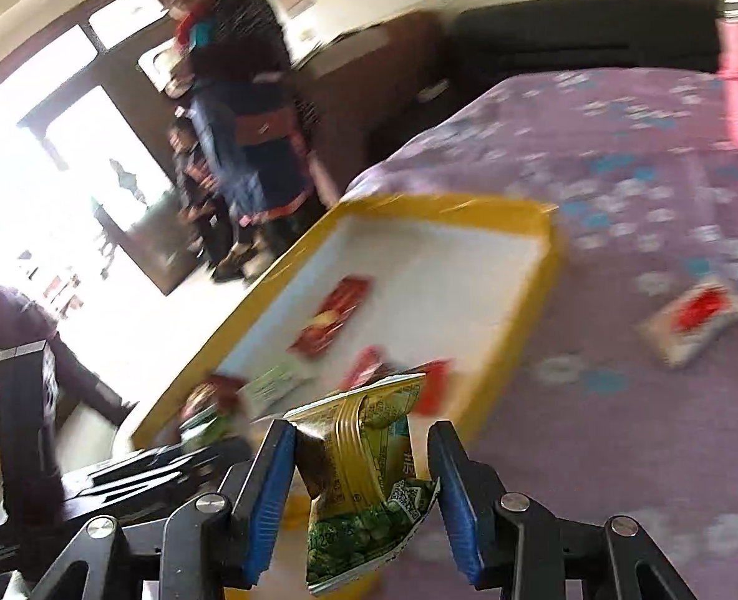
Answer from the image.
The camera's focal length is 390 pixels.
the spot at (125, 106) or the spot at (558, 521) in front:
the spot at (558, 521)
pixel of the tray:
(549, 257)
